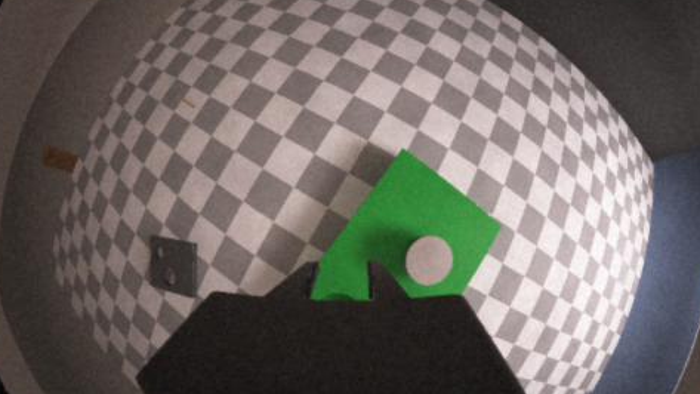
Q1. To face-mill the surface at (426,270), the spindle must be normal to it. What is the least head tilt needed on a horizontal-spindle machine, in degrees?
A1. 90

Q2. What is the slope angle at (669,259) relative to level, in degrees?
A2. 90

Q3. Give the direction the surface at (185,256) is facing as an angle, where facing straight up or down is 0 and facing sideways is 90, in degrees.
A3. 2

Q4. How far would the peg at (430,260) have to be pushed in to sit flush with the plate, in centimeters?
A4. 2.1

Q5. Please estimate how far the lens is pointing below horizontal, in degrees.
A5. 83

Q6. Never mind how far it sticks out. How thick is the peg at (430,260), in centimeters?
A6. 4.5

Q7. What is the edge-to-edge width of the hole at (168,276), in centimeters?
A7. 2.3

